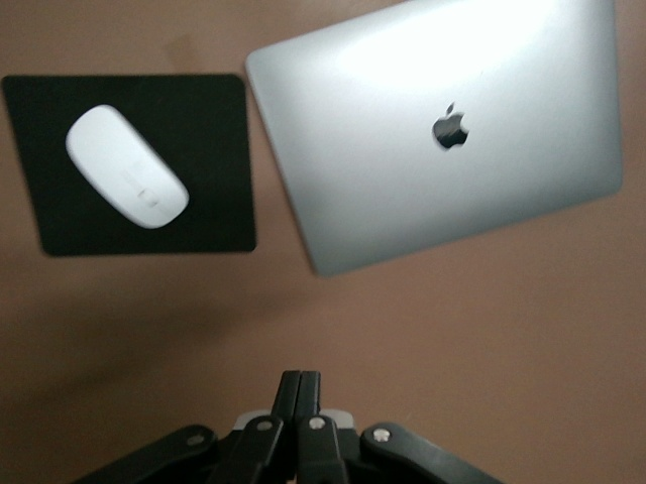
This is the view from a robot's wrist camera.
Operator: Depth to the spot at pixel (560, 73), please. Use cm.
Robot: The depth is 33.4 cm.
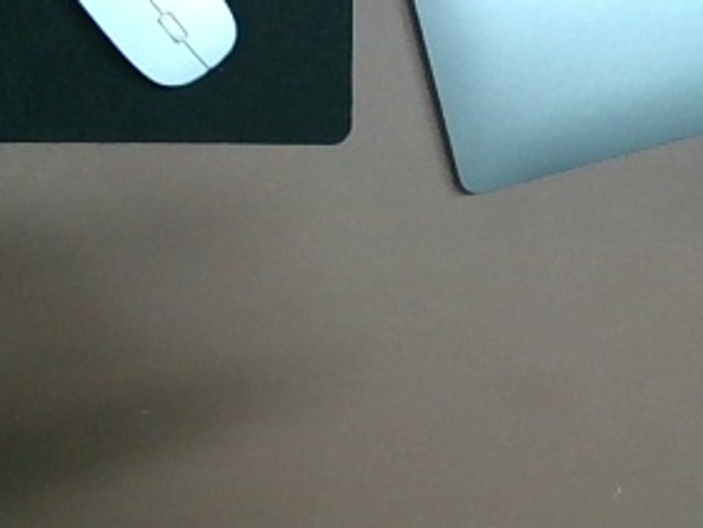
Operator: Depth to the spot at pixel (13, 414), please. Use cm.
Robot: The depth is 54.6 cm.
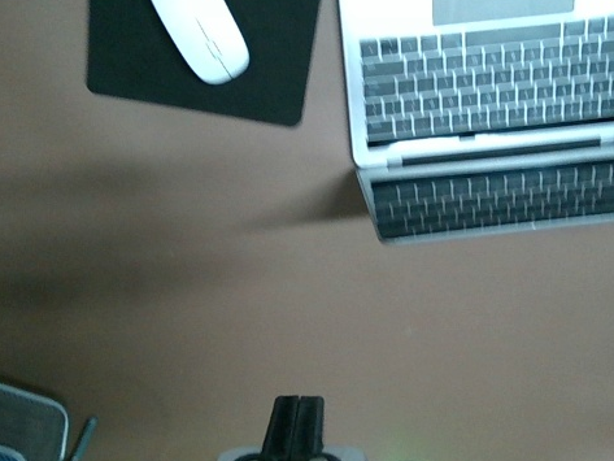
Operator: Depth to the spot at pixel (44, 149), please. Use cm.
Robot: The depth is 50.5 cm.
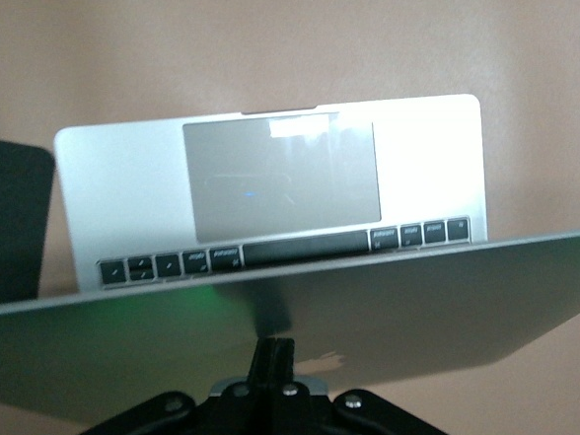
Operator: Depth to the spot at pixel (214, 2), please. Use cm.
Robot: The depth is 26.5 cm.
